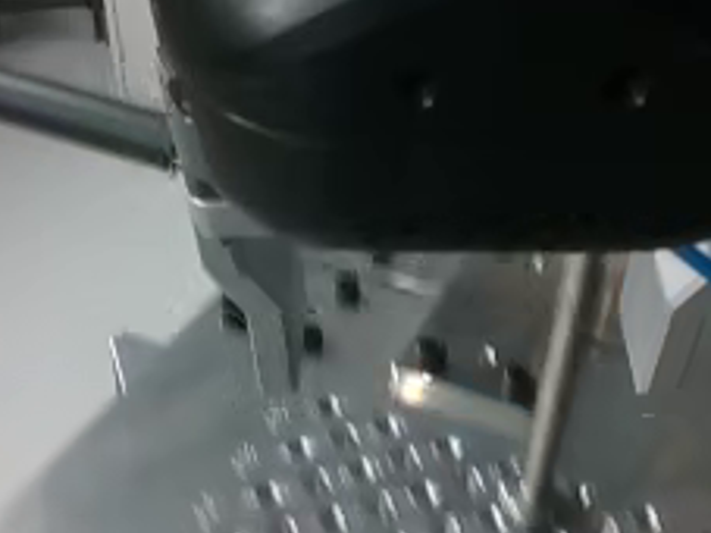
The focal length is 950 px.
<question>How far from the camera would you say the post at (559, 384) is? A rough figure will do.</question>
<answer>about 24 centimeters</answer>
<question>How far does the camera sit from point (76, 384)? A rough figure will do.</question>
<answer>about 131 centimeters</answer>
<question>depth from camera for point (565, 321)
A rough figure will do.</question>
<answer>about 23 centimeters</answer>
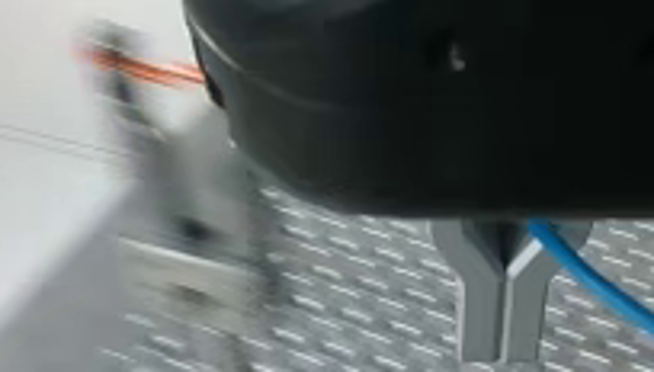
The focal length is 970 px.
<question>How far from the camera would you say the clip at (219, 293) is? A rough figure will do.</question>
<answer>about 22 centimeters</answer>
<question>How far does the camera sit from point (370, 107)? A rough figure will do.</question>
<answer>about 8 centimeters</answer>
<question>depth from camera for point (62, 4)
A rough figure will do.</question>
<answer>about 150 centimeters</answer>
